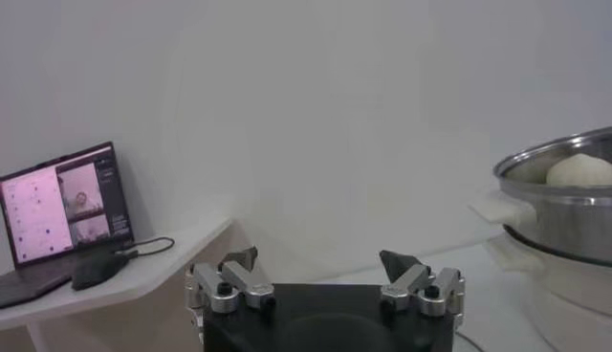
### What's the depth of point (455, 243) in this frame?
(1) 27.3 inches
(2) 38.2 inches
1

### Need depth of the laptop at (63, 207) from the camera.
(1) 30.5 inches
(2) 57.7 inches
1

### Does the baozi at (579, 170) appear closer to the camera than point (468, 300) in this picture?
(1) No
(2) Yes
2

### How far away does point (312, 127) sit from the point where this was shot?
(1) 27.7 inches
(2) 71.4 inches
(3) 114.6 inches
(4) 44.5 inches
1

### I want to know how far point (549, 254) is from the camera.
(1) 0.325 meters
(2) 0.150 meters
1

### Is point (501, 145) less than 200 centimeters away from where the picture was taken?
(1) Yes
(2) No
1

